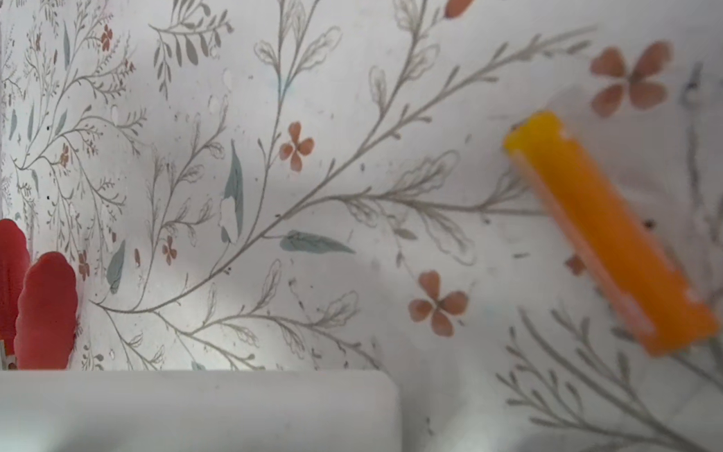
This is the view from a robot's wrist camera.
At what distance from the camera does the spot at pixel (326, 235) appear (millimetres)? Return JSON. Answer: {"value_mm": 138}
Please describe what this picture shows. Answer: A pale surface printed with branches, leaves and small flowers has a blurry orange and yellow stick-shaped object lying on it, with red gripper-like tips at the left and a plain white shape along the bottom.
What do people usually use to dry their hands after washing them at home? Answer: A towel
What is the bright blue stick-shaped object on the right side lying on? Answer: The stick-shaped object on the right is orange with a yellow end, not blue, and it lies on a pale surface with a floral pattern.
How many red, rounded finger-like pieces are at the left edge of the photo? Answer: There are two red, rounded pieces at the left edge.
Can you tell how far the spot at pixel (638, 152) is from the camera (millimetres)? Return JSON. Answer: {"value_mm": 94}
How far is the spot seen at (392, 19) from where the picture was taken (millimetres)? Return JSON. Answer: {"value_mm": 125}
